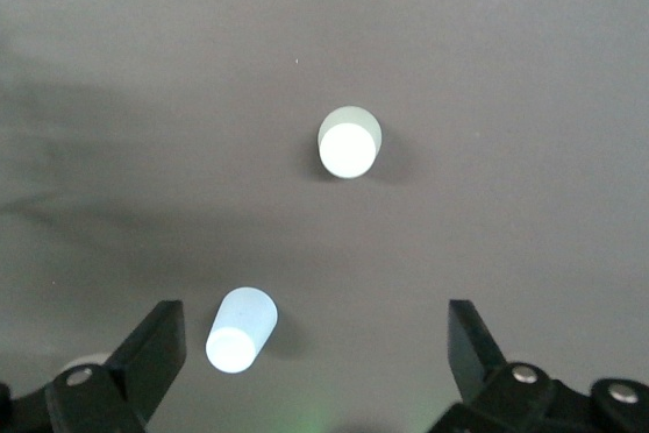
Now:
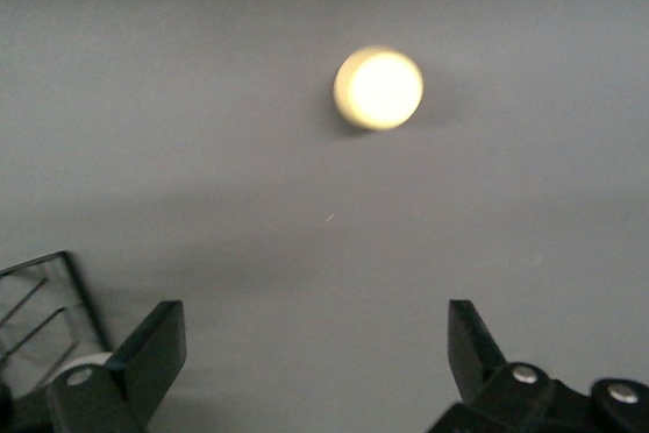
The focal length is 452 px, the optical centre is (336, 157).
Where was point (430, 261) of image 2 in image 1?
[381, 117]
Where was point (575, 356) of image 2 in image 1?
[499, 234]
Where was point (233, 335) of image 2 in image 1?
[198, 156]
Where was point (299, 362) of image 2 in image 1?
[251, 192]
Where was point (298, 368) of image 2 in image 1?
[249, 197]
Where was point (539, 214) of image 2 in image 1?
[485, 91]
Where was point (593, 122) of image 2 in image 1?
[547, 12]
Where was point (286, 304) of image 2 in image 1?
[248, 135]
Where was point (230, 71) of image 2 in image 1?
out of view
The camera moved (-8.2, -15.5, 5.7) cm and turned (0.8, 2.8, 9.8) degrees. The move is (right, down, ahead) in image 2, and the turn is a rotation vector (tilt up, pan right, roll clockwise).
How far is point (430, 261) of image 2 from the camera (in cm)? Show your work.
In image 1: (381, 117)
Lens distortion: small
Without the rotation = (381, 117) rotated by (-0.8, -2.8, -9.8) degrees = (352, 118)
Parallax in y = 118 - 261 = -143 px
Pixels from centre = 118 - 157 = -39 px
Depth = (focal length × move down - pixels from centre × move ahead) / parallax = (452 × (-15.5) - (-39) × 5.7) / (-143) = (-7006 - (-222.3)) / (-143) = -6783.7 / (-143) = 47.4 cm
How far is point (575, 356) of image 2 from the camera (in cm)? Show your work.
In image 1: (499, 234)
Lens distortion: small
Without the rotation = (499, 234) rotated by (-0.8, -2.8, -9.8) degrees = (486, 213)
Parallax in y = 213 - 356 = -143 px
Pixels from centre = 213 - 157 = 56 px
Depth = (focal length × move down - pixels from centre × move ahead) / parallax = (452 × (-15.5) - 56 × 5.7) / (-143) = (-7006 - 319.2) / (-143) = -7325.2 / (-143) = 51.2 cm
